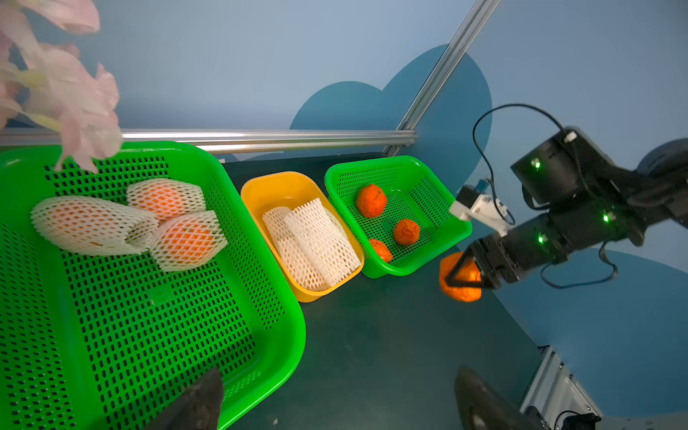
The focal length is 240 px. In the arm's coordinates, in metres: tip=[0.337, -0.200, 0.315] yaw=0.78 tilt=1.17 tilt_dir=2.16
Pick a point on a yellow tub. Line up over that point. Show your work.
Yellow tub: at (287, 189)
Going straight down, the gripper lands at: (257, 403)
Gap right in the image ≈ 0.000 m
Gap up in the image ≈ 0.351 m
Image right, in the arm's axes = (cos(yaw), sin(yaw)) = (cos(0.78), sin(0.78)) = (0.711, 0.703)
Image up, in the arm's axes = (-sin(yaw), cos(yaw)) = (-0.703, 0.711)
Move = gap right × image right + gap up × image up = 0.000 × (0.711, 0.703) + 0.351 × (-0.703, 0.711) = (-0.247, 0.250) m
New position = tip + move = (0.337, -0.200) + (-0.247, 0.250) = (0.090, 0.050) m
Distance to move = √((-0.247)² + 0.250²) = 0.351 m
Lined up before the move (within 0.02 m)? 0.351 ≥ 0.02, so no
